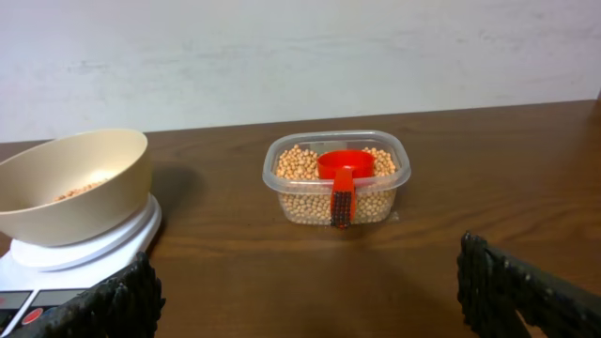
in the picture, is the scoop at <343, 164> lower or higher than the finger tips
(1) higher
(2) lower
(1)
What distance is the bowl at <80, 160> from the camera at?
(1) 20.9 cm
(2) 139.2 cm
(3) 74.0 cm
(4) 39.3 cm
(4)
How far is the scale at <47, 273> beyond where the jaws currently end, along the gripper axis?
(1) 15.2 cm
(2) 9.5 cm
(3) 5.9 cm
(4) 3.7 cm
(1)
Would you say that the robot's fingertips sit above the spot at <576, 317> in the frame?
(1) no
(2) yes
(2)
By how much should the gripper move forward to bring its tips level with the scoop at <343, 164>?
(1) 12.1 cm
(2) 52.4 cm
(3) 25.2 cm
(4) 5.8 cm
(3)
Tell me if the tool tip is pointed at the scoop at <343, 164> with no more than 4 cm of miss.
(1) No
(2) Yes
(1)
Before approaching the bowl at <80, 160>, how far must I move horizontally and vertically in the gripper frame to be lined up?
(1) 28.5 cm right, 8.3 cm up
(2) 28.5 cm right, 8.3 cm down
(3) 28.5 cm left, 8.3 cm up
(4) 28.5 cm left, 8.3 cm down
(4)
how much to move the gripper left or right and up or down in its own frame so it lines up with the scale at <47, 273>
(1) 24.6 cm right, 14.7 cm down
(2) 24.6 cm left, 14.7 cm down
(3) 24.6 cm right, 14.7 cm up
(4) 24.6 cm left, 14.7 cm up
(2)
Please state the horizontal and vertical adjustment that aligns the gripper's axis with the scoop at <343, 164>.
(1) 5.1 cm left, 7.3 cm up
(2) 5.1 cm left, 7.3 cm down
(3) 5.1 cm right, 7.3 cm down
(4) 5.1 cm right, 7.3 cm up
(3)
